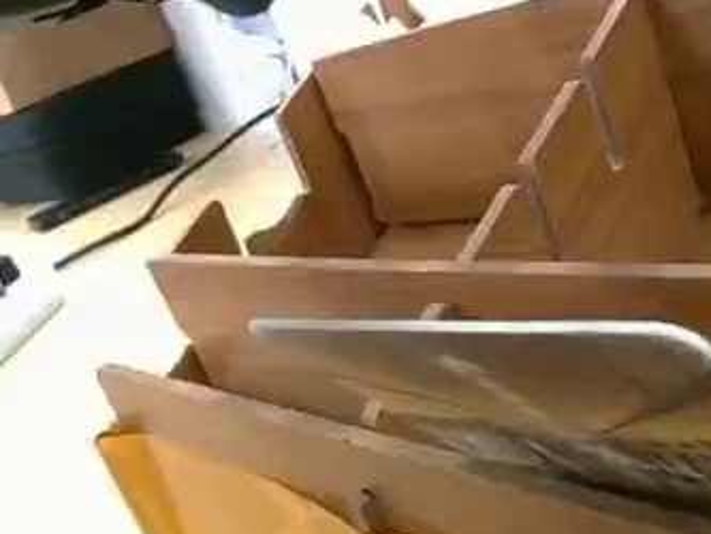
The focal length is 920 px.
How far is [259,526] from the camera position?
179 millimetres

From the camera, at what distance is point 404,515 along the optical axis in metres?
0.137

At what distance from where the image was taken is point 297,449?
0.155m

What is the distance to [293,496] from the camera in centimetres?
16.2

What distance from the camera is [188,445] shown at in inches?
7.43

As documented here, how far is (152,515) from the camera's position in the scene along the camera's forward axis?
216 mm

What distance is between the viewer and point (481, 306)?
0.135m

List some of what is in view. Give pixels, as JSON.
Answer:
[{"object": "pale card", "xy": [603, 430]}]
